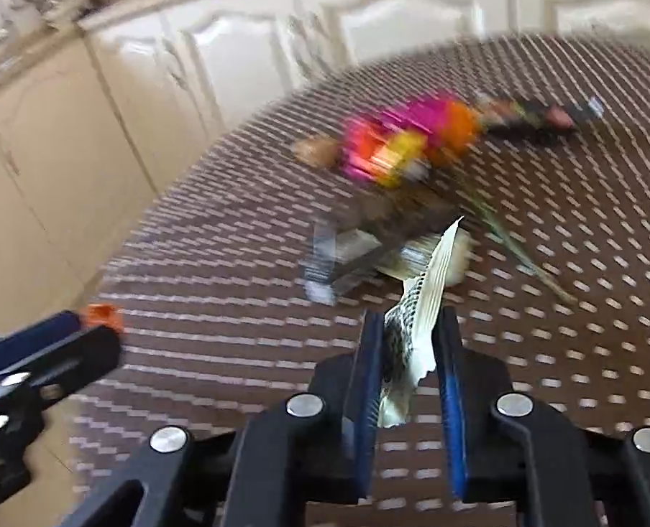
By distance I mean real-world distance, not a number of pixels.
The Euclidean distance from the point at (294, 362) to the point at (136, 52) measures 117.4 centimetres.
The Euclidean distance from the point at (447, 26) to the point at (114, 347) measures 72.3 centimetres.
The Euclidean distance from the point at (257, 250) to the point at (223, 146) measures 14.3 centimetres.
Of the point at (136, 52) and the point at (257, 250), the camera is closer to the point at (257, 250).
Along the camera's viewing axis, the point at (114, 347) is 15.5 centimetres out.
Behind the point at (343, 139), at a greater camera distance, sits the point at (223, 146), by 4.6 centimetres.
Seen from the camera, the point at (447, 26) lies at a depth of 65.9 centimetres.
